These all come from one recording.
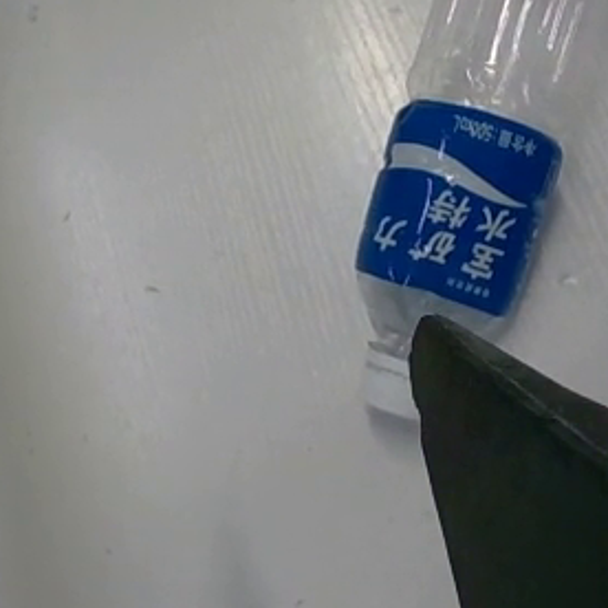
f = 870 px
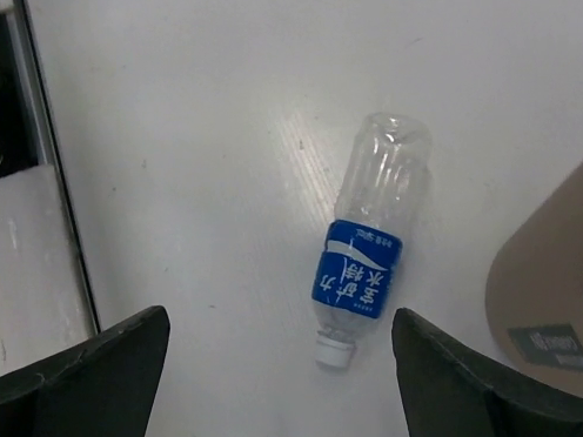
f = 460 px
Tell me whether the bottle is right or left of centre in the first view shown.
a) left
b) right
b
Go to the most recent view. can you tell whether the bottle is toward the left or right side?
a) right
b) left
a
